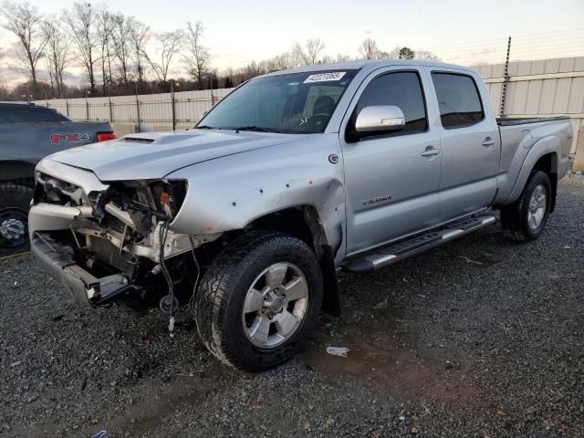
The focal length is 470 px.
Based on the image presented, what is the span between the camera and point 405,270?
4.79 meters

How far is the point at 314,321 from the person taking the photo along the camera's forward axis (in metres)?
3.16

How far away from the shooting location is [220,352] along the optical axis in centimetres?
271

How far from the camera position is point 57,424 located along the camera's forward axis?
99.6 inches

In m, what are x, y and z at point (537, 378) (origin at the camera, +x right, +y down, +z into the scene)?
(1.48, 0.96, 2.84)

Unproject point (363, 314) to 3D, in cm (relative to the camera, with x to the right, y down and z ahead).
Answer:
(58, 77, 382)

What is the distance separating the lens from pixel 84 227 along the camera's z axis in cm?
320

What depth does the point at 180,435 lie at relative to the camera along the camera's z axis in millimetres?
2432

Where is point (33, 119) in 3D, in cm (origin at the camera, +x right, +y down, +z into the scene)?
(-337, -129, 613)

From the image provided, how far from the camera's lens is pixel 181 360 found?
123 inches

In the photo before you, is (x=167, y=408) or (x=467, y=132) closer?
(x=167, y=408)

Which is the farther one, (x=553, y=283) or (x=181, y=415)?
(x=553, y=283)

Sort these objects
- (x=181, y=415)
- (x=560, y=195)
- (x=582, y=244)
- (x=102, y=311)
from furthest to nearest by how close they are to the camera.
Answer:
(x=560, y=195) > (x=582, y=244) > (x=102, y=311) > (x=181, y=415)

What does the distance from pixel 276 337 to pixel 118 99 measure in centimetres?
2476

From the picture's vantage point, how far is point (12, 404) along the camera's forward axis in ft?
8.82

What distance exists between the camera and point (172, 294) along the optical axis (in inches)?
107

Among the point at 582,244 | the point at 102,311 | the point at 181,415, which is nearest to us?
the point at 181,415

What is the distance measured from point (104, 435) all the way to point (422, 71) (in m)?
3.55

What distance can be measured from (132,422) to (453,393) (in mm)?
1809

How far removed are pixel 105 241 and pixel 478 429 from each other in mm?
2497

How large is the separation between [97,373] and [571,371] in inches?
116

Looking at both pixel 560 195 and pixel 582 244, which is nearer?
pixel 582 244

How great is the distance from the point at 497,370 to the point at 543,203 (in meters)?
3.51
